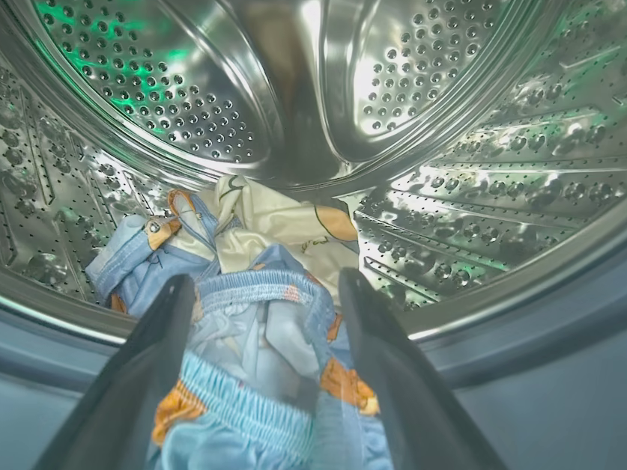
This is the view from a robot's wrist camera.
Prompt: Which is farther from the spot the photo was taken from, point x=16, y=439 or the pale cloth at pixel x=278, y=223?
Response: pale cloth at pixel x=278, y=223

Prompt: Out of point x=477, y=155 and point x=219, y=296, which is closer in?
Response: point x=219, y=296

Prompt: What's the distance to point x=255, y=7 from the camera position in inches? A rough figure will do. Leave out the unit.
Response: 12

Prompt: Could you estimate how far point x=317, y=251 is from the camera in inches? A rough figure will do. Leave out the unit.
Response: 12

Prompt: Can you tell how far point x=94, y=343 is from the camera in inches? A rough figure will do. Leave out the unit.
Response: 7

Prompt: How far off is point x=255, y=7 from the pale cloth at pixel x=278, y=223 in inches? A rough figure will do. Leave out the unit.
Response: 8

